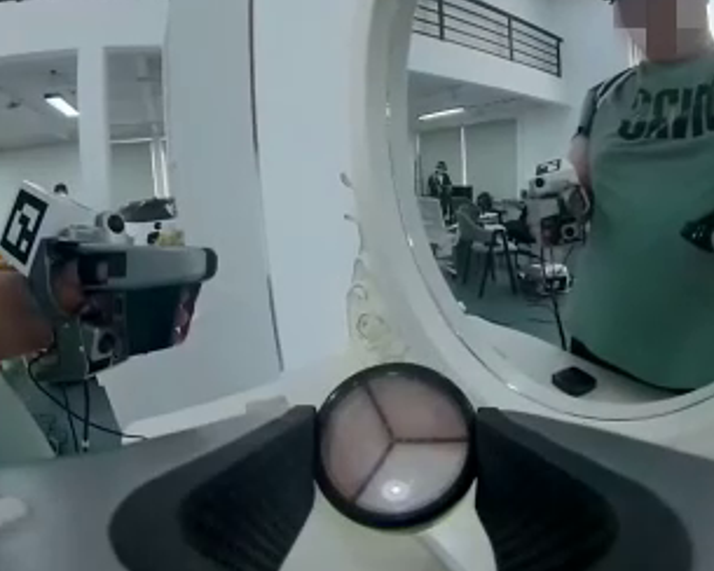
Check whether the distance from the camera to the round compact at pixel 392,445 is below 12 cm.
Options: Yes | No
Yes

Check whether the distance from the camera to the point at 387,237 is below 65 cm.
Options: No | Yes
Yes

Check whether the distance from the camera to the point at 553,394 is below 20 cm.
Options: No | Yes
No

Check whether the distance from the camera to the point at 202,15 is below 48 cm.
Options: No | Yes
No

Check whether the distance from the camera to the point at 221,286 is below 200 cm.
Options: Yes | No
Yes

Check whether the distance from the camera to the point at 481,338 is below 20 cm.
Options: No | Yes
No

